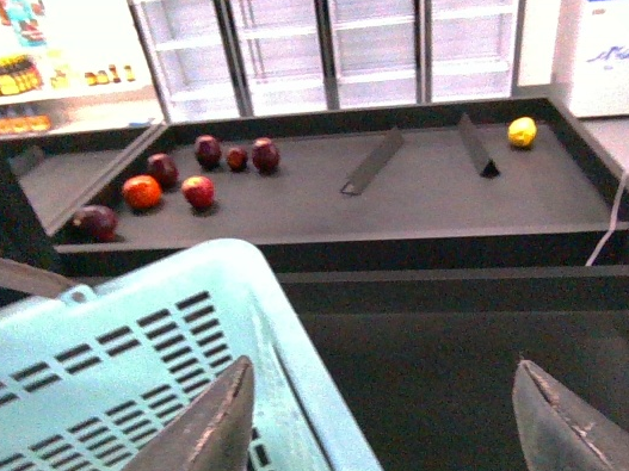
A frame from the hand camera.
Operator: Suppose I rotate this shot 90° clockwise to make it portrait. Will the round red apple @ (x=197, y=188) sit lower or higher in the frame than the dark purple fruit @ (x=93, y=221)?
Robot: lower
Operator: With x increasing rightward in the image, would sorting the list [the dark purple fruit @ (x=93, y=221), the round red apple] by ascending x leave it unchanged?
Robot: yes
